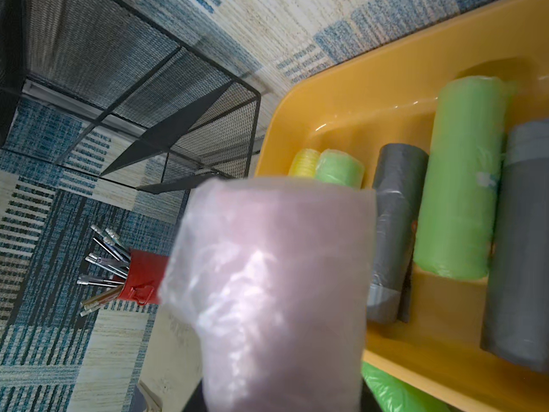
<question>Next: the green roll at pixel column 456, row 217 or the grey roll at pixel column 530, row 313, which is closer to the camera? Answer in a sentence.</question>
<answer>In the depth comparison of the green roll at pixel column 456, row 217 and the grey roll at pixel column 530, row 313, the closer one is the grey roll.</answer>
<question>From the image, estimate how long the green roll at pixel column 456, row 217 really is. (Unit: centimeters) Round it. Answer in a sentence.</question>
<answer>Tip to tip, the green roll at pixel column 456, row 217 measures about 15cm.</answer>
